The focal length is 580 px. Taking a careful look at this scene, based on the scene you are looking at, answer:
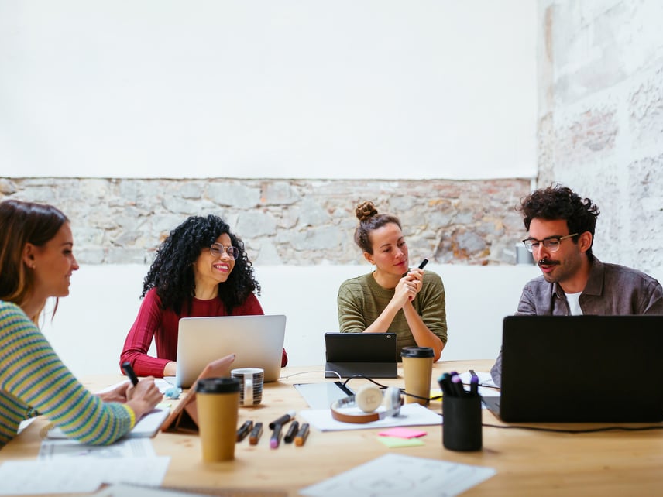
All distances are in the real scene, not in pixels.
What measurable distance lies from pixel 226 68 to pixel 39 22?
121 centimetres

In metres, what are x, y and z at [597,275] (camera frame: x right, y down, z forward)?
(0.97, 0.10, 2.12)

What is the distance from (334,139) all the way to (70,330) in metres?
2.09

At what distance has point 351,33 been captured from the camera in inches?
157

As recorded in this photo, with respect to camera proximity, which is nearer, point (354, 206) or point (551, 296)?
point (551, 296)

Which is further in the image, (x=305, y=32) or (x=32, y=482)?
(x=305, y=32)

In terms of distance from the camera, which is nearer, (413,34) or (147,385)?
(147,385)

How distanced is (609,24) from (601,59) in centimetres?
19

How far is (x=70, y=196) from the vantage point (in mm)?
3728

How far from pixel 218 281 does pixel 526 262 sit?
225 centimetres

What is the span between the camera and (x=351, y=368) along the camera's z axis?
213 cm

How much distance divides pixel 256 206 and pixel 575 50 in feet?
7.48

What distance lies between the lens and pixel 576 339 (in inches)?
53.2

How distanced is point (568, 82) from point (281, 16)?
195cm

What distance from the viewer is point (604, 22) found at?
3.42 m

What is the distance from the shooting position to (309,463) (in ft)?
3.72

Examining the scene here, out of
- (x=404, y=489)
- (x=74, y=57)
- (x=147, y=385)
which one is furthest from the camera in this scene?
(x=74, y=57)

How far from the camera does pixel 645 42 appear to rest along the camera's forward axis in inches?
120

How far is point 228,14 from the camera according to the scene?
3.88 m

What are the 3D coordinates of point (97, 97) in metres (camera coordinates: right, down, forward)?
(-1.52, -0.98, 3.78)

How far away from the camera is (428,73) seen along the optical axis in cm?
403

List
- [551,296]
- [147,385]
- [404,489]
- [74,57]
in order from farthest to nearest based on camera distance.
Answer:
[74,57] > [551,296] > [147,385] > [404,489]

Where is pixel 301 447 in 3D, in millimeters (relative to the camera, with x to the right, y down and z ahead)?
(-63, 423, 1234)
